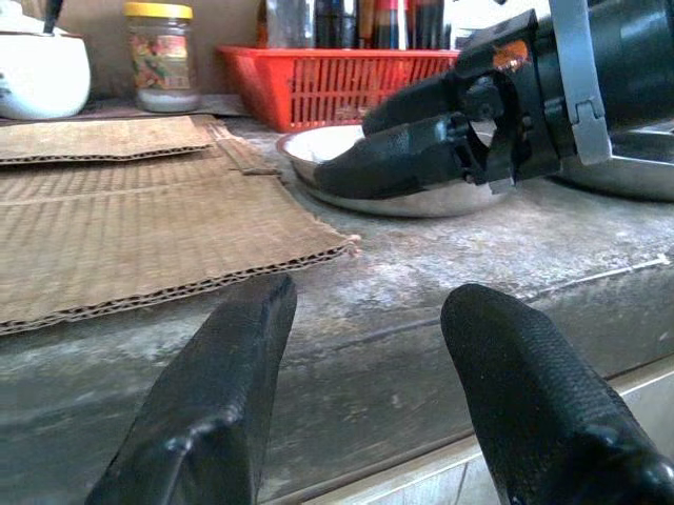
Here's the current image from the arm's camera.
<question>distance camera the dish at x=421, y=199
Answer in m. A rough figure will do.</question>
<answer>0.22 m.</answer>
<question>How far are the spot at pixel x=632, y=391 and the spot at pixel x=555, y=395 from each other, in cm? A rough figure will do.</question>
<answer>25 cm.</answer>
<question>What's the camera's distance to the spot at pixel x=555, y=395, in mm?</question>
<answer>62 mm.</answer>
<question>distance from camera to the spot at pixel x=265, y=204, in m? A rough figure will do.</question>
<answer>0.23 m.</answer>
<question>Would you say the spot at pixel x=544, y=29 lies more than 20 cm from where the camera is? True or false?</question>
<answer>False.</answer>
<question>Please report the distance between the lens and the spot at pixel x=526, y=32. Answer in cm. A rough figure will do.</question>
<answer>14 cm.</answer>
